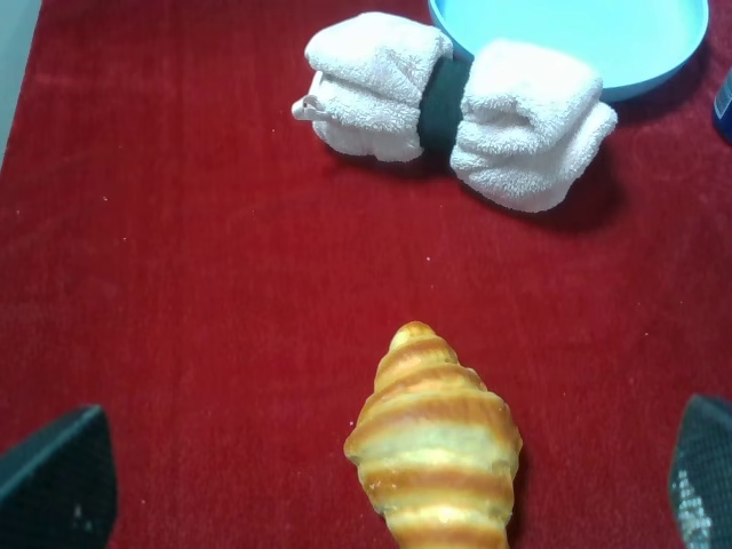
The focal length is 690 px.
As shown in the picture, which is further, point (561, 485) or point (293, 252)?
point (293, 252)

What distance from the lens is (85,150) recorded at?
1.575 feet

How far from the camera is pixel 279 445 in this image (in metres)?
0.373

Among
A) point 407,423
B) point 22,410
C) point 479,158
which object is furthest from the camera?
point 479,158

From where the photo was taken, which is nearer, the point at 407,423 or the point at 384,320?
the point at 407,423

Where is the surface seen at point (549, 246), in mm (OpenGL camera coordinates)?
(117, 16, -444)

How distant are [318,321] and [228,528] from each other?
0.405 ft

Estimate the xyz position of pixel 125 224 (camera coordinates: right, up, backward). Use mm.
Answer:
(-154, 30, -448)

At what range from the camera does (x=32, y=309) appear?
414 mm

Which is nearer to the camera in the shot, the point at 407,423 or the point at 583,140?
the point at 407,423

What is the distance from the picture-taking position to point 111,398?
38.6cm

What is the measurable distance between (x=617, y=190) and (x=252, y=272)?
0.248 metres

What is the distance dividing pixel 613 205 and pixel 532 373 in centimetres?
13.9

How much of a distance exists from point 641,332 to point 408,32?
0.233 meters

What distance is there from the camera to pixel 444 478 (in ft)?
1.053

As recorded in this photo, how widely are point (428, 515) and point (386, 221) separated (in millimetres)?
197

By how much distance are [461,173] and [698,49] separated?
246 millimetres

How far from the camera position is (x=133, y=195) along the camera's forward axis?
0.461m

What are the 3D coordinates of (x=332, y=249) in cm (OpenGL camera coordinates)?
(-2.1, 1.4, -44.0)

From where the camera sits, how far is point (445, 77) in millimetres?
439

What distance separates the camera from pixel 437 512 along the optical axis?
0.318m

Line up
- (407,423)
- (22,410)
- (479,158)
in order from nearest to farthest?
1. (407,423)
2. (22,410)
3. (479,158)

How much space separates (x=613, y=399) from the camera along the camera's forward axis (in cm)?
39.0
